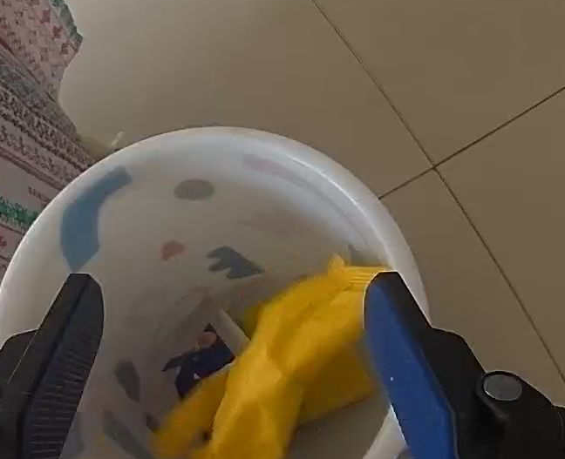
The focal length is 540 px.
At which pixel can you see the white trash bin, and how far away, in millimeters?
(57, 232), 236 millimeters

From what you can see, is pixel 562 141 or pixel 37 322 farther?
pixel 562 141

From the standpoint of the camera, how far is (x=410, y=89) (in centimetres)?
56.3

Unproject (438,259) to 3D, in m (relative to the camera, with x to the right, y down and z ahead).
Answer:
(0.148, 0.032, 0.499)

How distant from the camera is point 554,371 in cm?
44.0

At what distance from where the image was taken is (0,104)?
319mm

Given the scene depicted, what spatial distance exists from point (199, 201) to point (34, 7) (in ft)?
1.098

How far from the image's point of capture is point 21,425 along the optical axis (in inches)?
2.76

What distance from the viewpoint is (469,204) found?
509mm

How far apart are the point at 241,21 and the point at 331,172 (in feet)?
1.633

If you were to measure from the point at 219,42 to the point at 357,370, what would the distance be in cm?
46.7

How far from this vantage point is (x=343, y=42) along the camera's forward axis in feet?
1.976

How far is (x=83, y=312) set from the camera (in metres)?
0.103

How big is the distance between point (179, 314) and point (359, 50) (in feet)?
1.275

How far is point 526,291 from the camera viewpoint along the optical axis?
0.470 metres

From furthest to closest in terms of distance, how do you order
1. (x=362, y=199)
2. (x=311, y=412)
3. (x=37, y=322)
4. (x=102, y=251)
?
(x=311, y=412) → (x=102, y=251) → (x=37, y=322) → (x=362, y=199)

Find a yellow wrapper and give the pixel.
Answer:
(275, 380)

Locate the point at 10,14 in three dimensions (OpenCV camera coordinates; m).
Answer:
(-0.241, -0.186, 0.405)

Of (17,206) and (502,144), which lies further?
(502,144)
